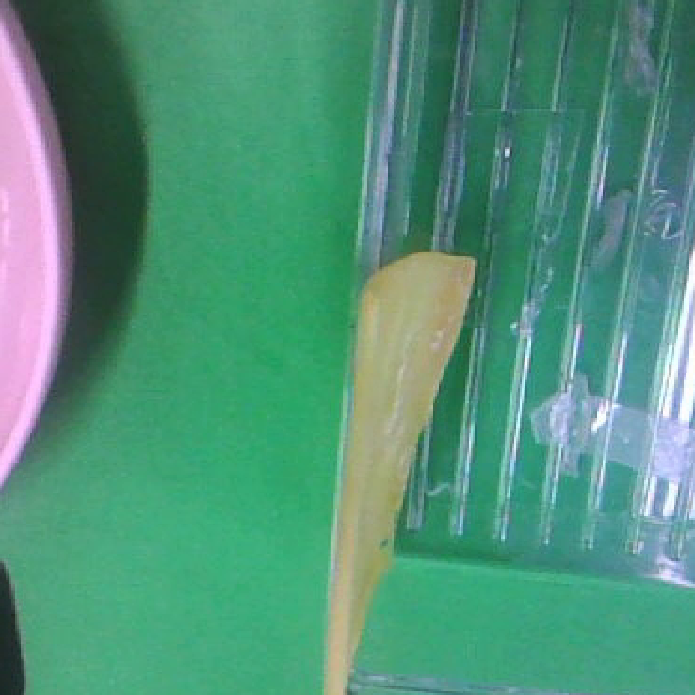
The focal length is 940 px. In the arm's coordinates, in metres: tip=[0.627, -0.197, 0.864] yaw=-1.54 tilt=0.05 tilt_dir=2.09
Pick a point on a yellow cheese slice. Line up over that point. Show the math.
Yellow cheese slice: pixel (385, 420)
Going straight down, the gripper lands at: (366, 419)
Offset right in the image ≈ 0.004 m
Offset up in the image ≈ -0.004 m
Image right, in the arm's axes = (cos(yaw), sin(yaw)) = (cos(-1.54), sin(-1.54)) = (0.031, -1.000)
Image up, in the arm's axes = (-sin(yaw), cos(yaw)) = (1.000, 0.031)
Move = offset right × image right + offset up × image up = 0.004 × (0.031, -1.000) + (-0.004) × (1.000, 0.031) = (-0.004, -0.004) m
Goal = tip + move = (0.627, -0.197) + (-0.004, -0.004) = (0.623, -0.201) m
Length of the move = √((-0.004)² + (-0.004)²) = 0.006 m
Lined up before the move (within 0.02 m)? 0.006 < 0.02, so yes
